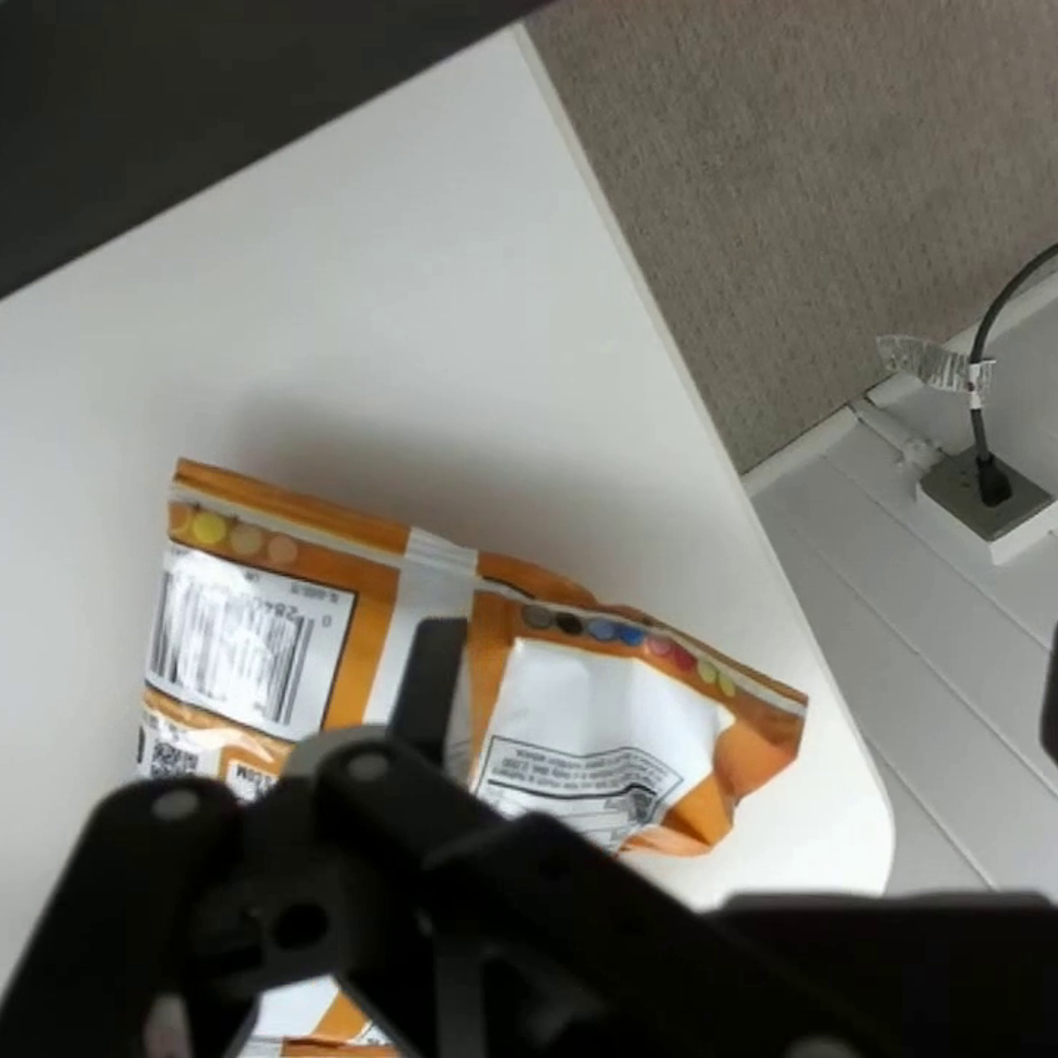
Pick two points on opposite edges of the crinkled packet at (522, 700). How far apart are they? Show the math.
Physical span ≈ 12.9 cm
Edges: (158, 616), (788, 762)
Apparent span = √((788 - 158)² + (762 - 616)²) = 647 px
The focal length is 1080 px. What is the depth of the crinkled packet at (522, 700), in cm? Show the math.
Distance = focal length · physical span / apparent span = 1080 · 12.9 / 647 = 21.5 cm
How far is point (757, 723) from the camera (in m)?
0.221
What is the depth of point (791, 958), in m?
0.086
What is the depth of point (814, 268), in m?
1.084
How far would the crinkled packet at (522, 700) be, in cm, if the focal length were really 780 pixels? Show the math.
Distance = focal length · physical span / apparent span = 780 · 12.9 / 647 = 15.6 cm
